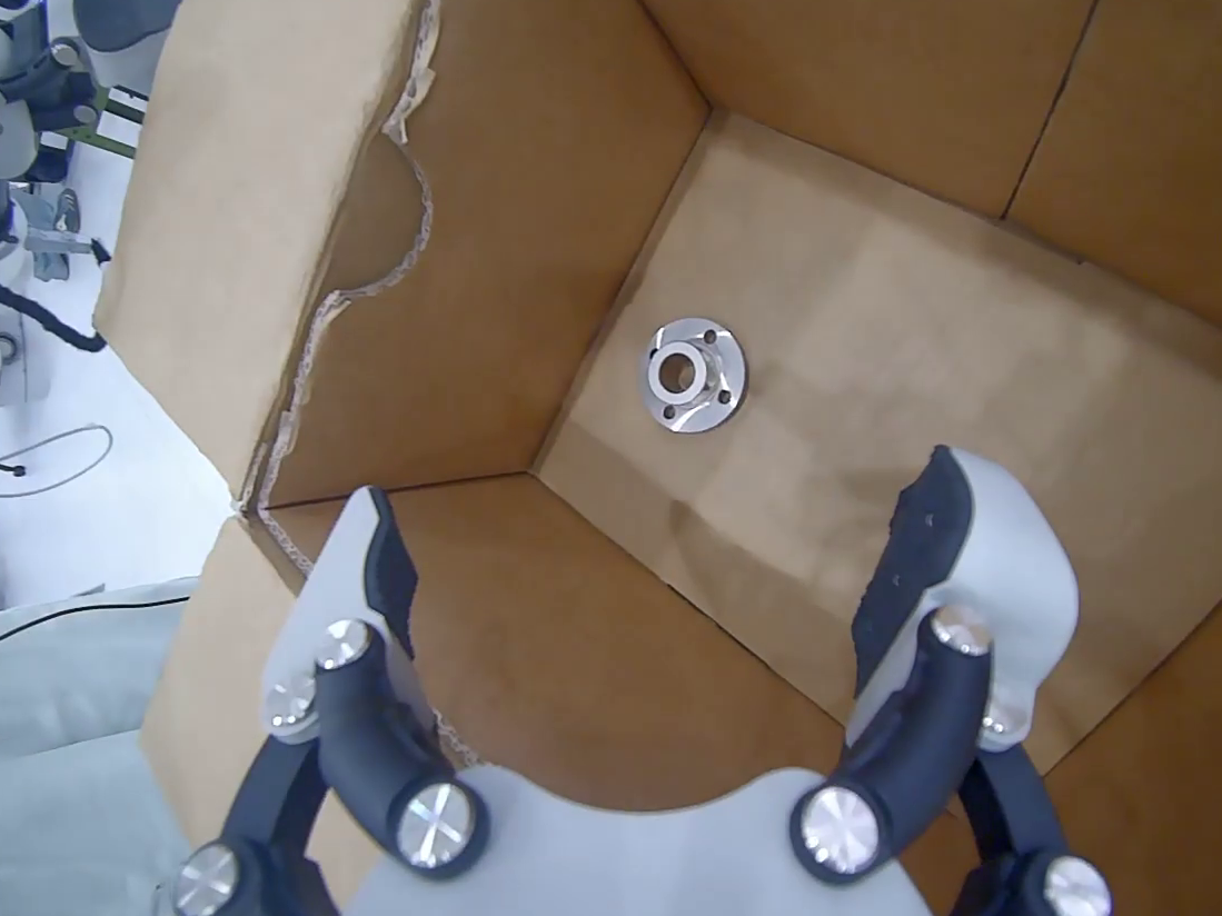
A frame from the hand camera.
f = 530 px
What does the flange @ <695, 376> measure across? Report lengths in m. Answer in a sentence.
A grasp on the flange @ <695, 376> requires a jaw opening of about 0.051 metres.
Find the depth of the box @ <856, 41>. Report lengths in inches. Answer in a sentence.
The box @ <856, 41> appears at a camera distance of 5.6 inches.
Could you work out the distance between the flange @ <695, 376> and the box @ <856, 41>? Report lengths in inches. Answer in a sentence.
As the crow flies, the flange @ <695, 376> to the box @ <856, 41> is 5.3 inches.
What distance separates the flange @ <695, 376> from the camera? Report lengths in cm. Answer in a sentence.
From the viewpoint of this photo, the flange @ <695, 376> is 24.4 centimetres away.
